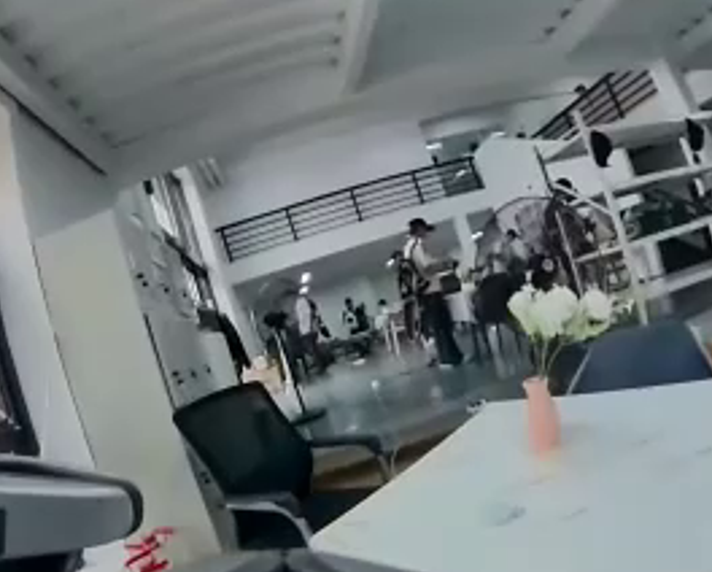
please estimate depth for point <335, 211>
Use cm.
491.2 cm

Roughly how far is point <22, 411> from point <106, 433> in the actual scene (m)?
0.420 m

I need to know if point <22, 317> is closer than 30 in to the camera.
No

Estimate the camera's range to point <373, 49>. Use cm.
290.4 cm

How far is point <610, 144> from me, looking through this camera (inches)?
104.6 in

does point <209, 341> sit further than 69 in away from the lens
Yes

